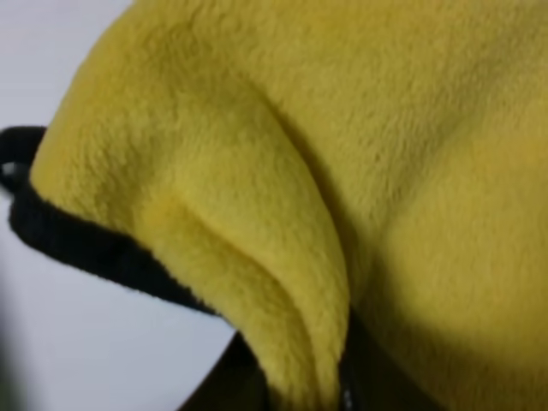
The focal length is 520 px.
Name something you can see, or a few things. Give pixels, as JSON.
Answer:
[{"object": "plush towel", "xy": [384, 171]}]

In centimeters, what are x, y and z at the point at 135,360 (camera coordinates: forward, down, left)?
(16.5, 4.9, 4.3)

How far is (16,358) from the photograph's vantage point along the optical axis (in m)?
0.171

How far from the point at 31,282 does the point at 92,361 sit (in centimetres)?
3.2

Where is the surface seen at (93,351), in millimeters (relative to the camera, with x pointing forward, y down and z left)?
(167, 47, 57)

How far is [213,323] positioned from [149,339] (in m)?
0.021

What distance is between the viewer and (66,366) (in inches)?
6.63

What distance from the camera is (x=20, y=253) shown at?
0.171 m

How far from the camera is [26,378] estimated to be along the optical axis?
0.171 metres

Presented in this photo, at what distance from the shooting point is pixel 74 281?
0.551 feet

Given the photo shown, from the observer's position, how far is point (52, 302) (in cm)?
16.9

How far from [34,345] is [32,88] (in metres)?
0.082

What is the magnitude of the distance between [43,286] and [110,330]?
2.6cm

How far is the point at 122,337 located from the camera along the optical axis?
0.165 meters

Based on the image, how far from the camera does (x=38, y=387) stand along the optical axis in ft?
0.558
